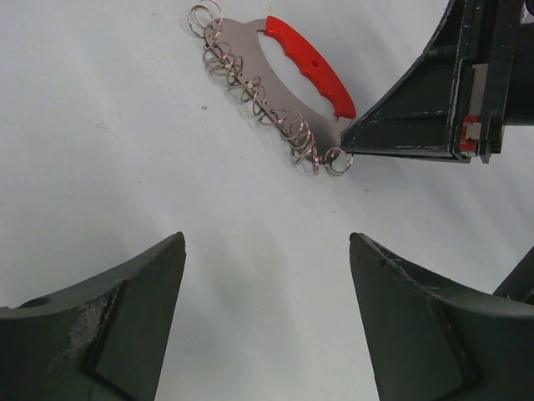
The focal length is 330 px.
- the red curved grip lateral offset from jaws: Right 0.042 meters
- the red curved grip forward offset from fingertips along the gripper's pointing direction: 0.193 meters
